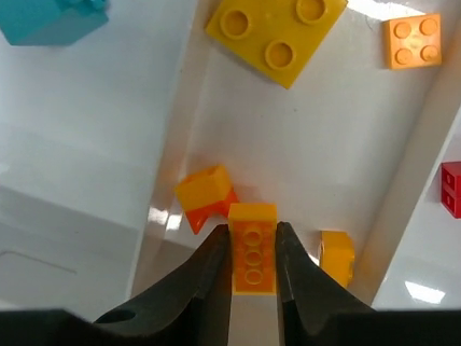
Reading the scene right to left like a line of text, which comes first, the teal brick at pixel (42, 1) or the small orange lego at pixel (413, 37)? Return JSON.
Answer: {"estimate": "the small orange lego"}
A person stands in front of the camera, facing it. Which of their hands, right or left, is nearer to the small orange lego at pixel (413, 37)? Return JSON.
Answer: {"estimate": "left"}
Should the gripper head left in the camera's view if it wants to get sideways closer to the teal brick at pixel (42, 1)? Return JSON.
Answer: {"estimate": "yes"}
